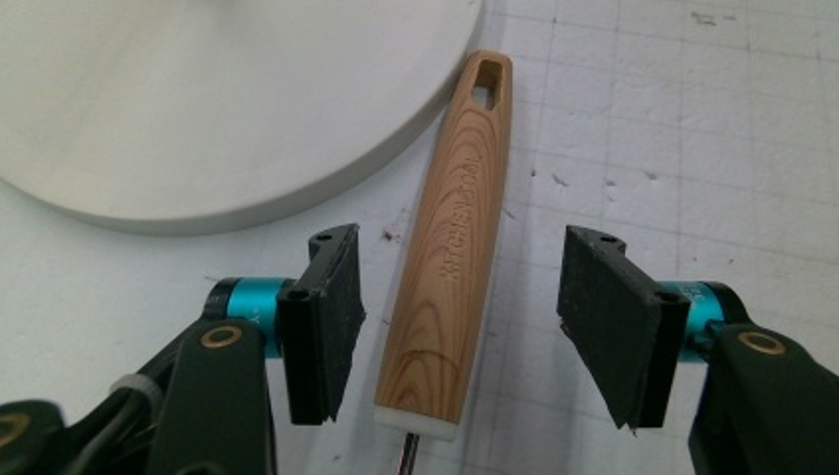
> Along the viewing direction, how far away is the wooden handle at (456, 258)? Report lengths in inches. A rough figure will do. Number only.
4
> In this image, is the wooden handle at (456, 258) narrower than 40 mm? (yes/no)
yes
